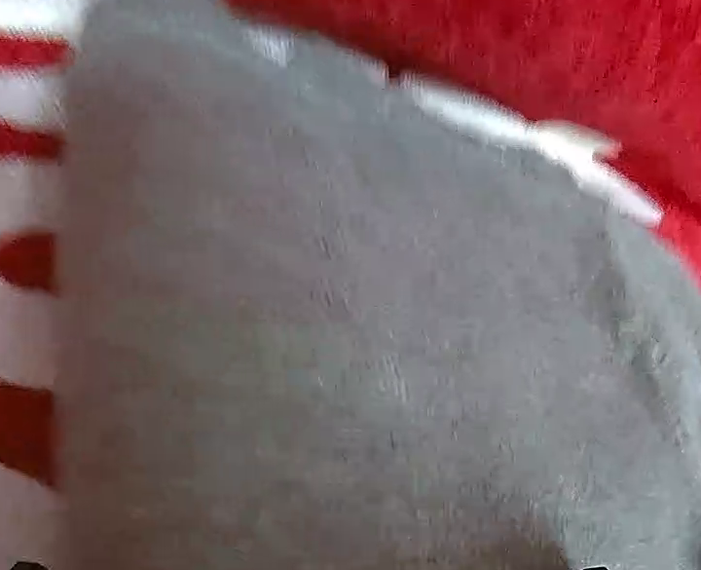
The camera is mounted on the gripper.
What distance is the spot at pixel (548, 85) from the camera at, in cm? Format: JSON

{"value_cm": 18.7}

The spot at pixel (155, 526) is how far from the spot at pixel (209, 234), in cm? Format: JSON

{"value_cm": 6.0}

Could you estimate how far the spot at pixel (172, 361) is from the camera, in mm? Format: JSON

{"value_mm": 110}

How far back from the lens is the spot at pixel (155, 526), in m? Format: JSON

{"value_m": 0.096}

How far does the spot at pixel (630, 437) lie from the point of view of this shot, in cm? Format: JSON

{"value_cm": 14.3}

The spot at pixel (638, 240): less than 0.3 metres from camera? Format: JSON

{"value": true}

